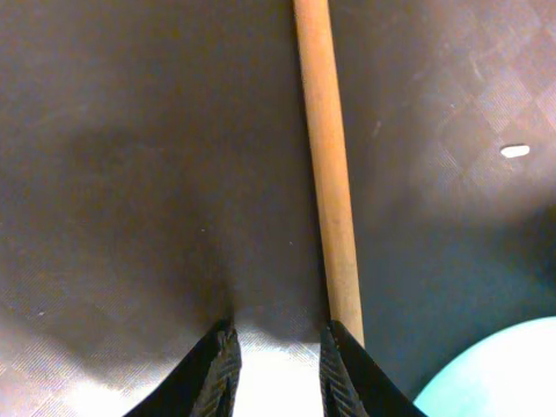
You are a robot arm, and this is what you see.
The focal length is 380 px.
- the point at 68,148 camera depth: 8.1 cm
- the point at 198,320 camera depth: 9.4 cm
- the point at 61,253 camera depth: 8.5 cm
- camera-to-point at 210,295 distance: 9.3 cm
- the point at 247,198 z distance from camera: 9.0 cm
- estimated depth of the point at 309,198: 9.2 cm
